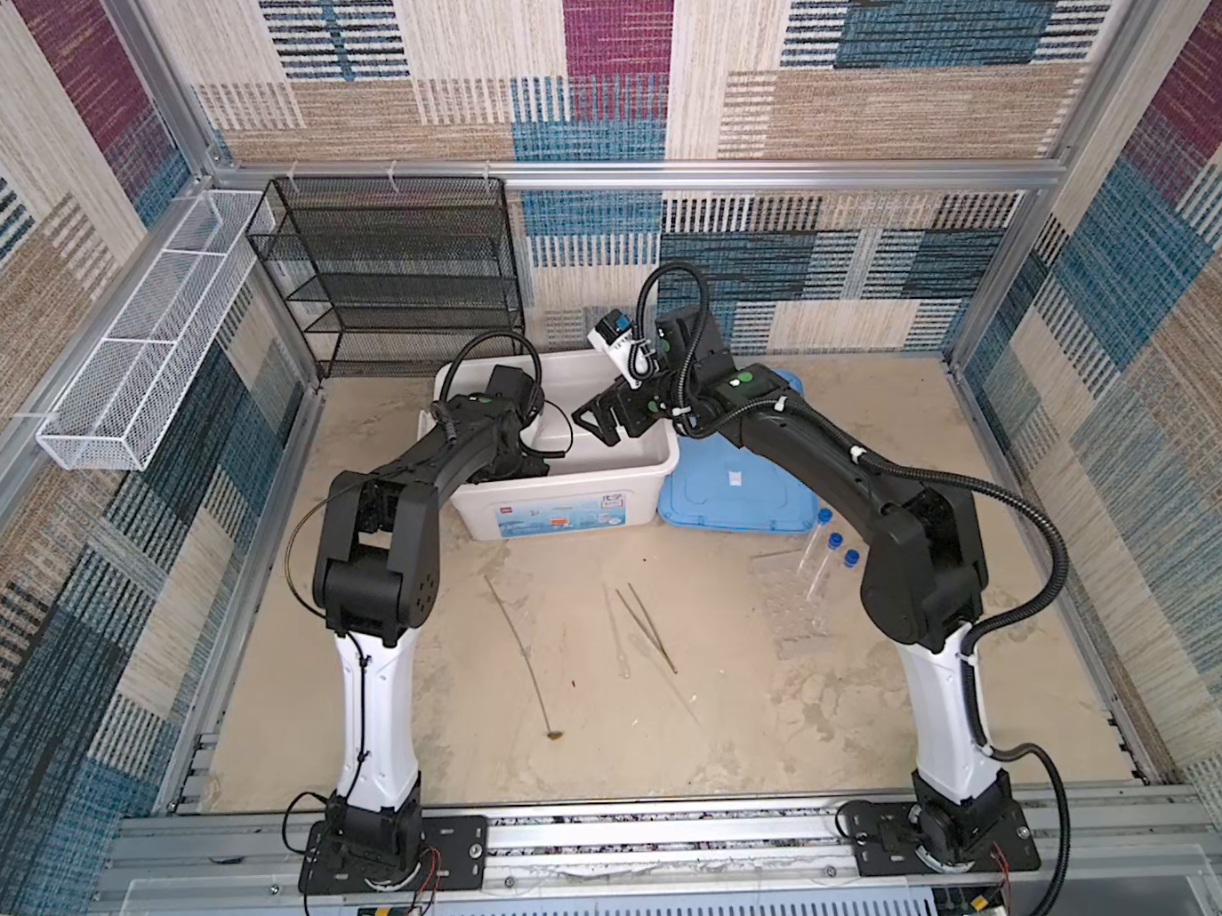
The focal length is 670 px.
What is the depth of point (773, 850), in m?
0.753
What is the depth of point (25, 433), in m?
0.631
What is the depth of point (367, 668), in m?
0.590
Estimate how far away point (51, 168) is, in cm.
69.4
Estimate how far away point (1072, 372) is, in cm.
98.4
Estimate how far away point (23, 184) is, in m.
0.659
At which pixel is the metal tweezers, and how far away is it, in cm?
(656, 640), 90.1 cm
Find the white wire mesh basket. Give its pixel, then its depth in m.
(119, 415), 0.711 m
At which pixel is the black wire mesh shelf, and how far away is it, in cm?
(369, 268), 110.9 cm
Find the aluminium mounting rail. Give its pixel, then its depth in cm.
(762, 851), 75.2 cm
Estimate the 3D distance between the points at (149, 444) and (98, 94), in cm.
41.9
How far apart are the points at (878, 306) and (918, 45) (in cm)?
44.8
